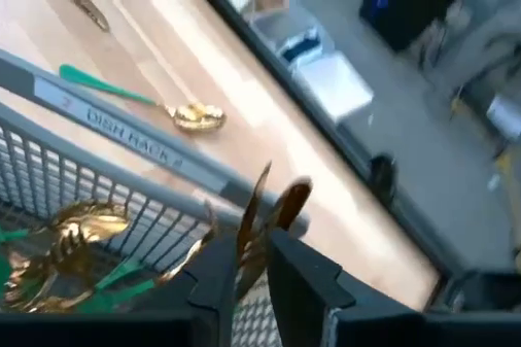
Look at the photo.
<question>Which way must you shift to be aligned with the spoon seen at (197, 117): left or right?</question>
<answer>Hmm, left.</answer>
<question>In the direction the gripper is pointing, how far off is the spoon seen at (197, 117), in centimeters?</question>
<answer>I'd say 33.9 cm.</answer>
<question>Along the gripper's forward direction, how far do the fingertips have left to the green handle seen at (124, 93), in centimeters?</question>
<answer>32.5 cm ahead.</answer>
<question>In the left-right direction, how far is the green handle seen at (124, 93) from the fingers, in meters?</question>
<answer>About 0.130 m left.</answer>
